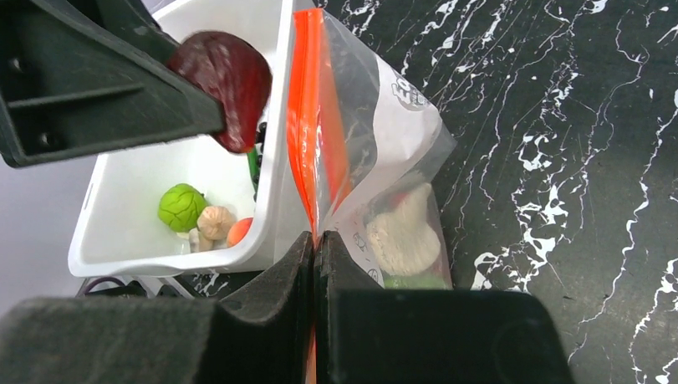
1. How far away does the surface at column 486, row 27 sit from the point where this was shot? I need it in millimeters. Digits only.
443
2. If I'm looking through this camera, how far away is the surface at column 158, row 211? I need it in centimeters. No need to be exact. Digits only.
52
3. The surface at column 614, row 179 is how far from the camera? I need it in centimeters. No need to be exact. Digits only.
32
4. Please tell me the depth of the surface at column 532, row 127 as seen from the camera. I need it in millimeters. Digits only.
374
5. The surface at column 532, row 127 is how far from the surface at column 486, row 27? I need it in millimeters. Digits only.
153
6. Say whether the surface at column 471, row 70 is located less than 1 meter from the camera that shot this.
yes
